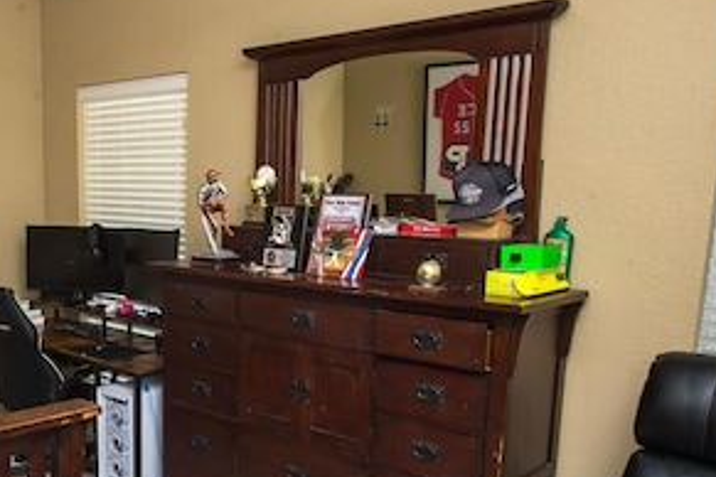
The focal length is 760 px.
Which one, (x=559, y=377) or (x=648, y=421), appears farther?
(x=559, y=377)

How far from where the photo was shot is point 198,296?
9.13ft

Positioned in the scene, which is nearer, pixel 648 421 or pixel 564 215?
pixel 648 421

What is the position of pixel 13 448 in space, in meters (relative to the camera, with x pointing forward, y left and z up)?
(1.60, 0.79, -0.48)

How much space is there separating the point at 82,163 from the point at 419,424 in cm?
257

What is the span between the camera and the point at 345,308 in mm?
2434

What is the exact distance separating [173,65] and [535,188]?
1.81 metres

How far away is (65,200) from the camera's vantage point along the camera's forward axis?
161 inches

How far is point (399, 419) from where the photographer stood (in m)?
2.35

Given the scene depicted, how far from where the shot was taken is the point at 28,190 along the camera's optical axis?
13.4 ft

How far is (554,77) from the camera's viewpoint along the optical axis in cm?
260

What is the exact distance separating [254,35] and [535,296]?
1.68 metres

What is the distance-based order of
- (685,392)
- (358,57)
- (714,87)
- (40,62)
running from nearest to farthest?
1. (685,392)
2. (714,87)
3. (358,57)
4. (40,62)

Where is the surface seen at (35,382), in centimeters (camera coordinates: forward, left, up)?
(285, 131, -58)

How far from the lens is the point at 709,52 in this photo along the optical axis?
2370mm

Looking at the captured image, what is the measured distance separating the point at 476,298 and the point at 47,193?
114 inches

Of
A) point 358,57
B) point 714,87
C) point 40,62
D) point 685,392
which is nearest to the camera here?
point 685,392

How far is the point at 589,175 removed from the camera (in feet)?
8.34

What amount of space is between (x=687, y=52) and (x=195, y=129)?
1957 millimetres

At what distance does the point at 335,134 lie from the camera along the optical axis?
307cm

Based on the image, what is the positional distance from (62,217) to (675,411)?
3.24 m

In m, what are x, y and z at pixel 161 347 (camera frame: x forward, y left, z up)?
(3.07, 0.83, -0.46)

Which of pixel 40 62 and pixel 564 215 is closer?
pixel 564 215
